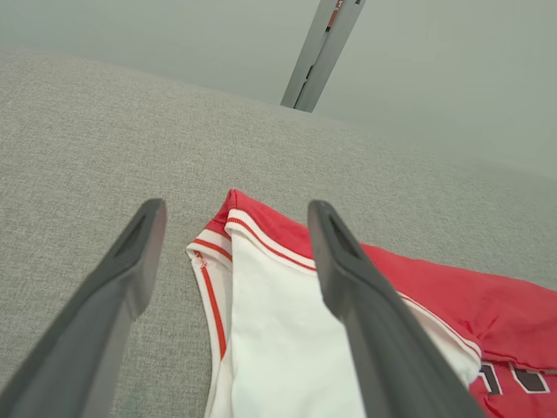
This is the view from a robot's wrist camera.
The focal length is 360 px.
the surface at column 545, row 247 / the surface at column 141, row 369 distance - 15.7 inches
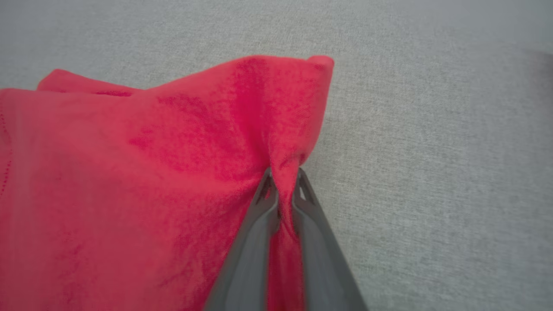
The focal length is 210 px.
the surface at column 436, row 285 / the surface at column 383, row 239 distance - 1.3 inches
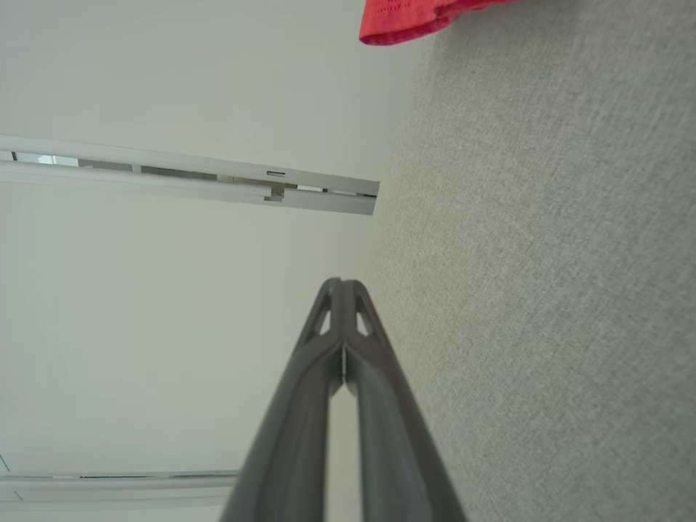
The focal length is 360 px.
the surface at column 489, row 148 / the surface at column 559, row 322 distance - 4.2 inches
